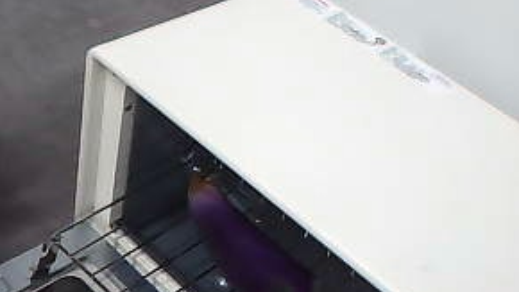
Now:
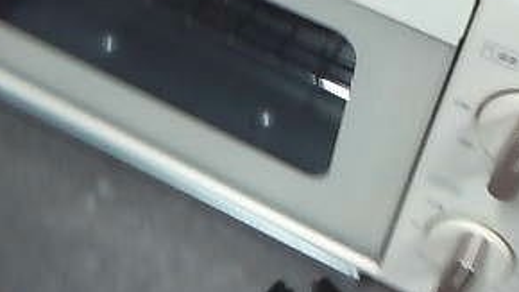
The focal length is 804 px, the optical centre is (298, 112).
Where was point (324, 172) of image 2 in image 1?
out of view
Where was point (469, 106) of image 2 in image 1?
out of view
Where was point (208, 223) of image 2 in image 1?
out of view
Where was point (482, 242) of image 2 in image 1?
out of view
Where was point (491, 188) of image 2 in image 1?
out of view
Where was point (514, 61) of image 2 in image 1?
out of view
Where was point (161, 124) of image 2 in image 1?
out of view
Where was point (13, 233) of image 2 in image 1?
out of view
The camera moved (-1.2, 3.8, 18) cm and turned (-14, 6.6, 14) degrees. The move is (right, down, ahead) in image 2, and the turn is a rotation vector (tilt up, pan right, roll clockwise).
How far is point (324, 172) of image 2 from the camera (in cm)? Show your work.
Match in image 1: out of view, so can't triangulate
Estimated depth ≈ 34.6 cm
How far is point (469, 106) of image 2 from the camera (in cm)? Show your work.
Match in image 1: out of view, so can't triangulate
Estimated depth ≈ 27.7 cm
